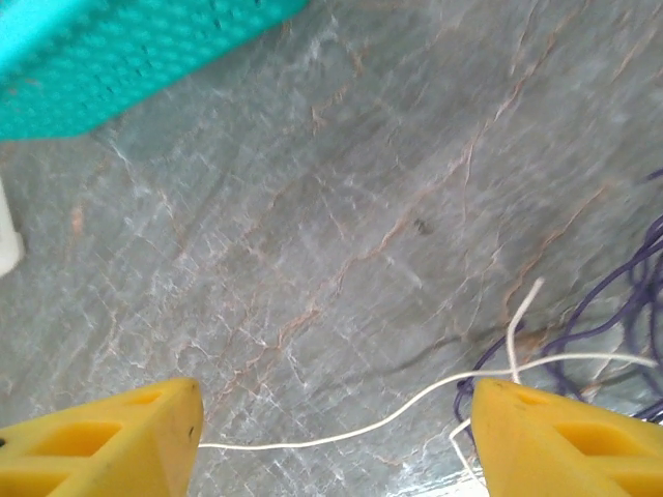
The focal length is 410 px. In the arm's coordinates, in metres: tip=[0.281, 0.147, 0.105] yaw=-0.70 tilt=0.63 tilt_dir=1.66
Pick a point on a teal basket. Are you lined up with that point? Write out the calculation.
Teal basket: at (81, 59)
Spot straight below the gripper: (433, 321)
Error right in the image ~ -0.124 m
Error up in the image ~ 0.109 m
Image right, in the arm's axes = (cos(yaw), sin(yaw)) = (cos(-0.70), sin(-0.70)) = (0.765, -0.644)
Image up, in the arm's axes = (-sin(yaw), cos(yaw)) = (0.644, 0.765)
Move = error right * image right + error up * image up = -0.124 * (0.765, -0.644) + 0.109 * (0.644, 0.765) = (-0.025, 0.163) m
Target = tip + move = (0.281, 0.147) + (-0.025, 0.163) = (0.256, 0.310) m
Distance to move = sqrt((-0.025)**2 + 0.163**2) = 0.165 m
Lined up (within 0.02 m)? 0.165 >= 0.02, so no
